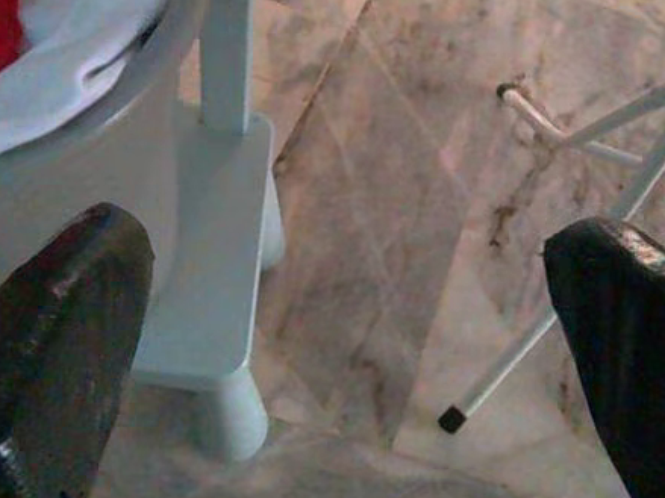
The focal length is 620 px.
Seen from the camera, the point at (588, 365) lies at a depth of 0.09 m.
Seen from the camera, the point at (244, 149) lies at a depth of 0.61 m.
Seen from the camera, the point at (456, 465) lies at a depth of 0.79 m.
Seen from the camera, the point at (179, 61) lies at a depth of 0.27 m.
